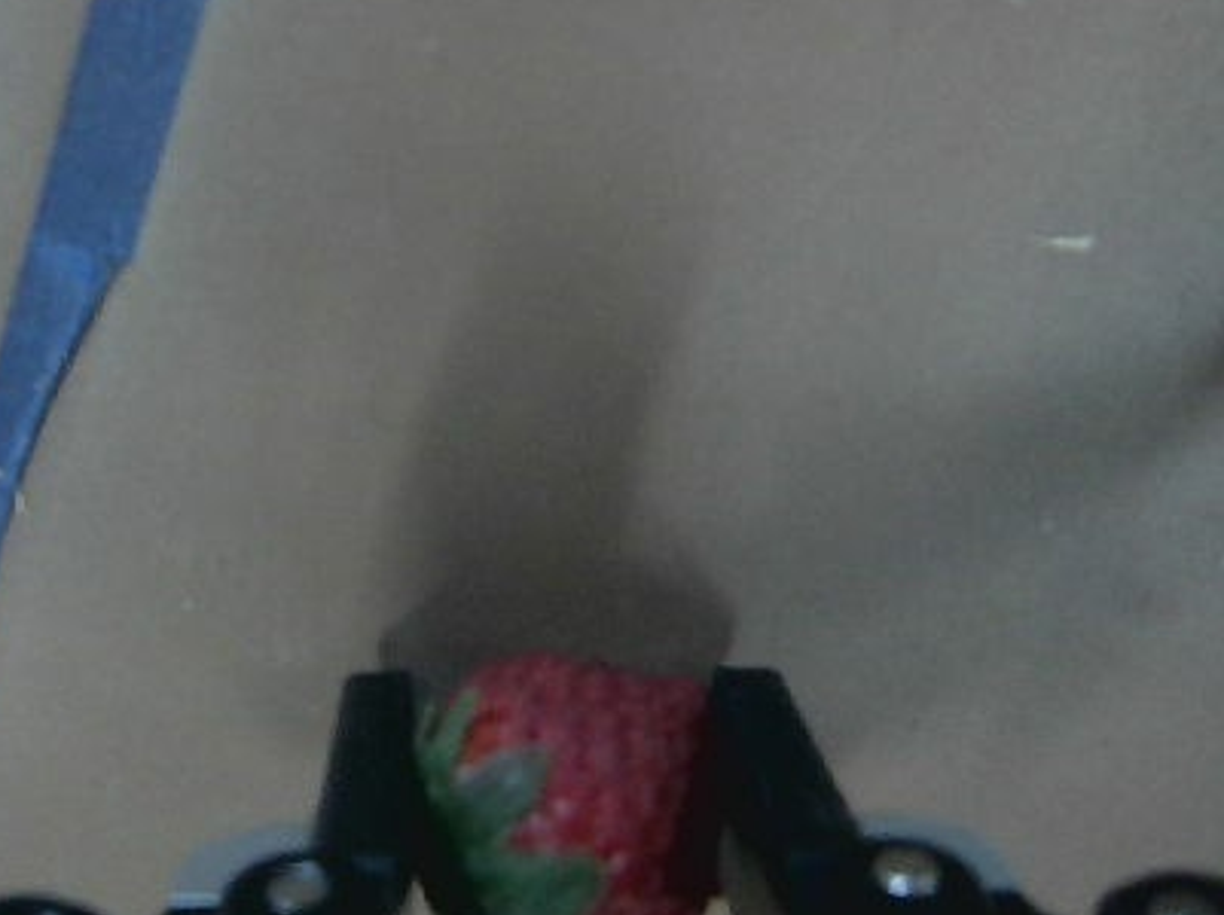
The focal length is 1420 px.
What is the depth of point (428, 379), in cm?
14.4
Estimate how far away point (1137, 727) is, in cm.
16.1
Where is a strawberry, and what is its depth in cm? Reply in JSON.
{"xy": [566, 788], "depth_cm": 13.1}
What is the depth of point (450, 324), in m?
0.142
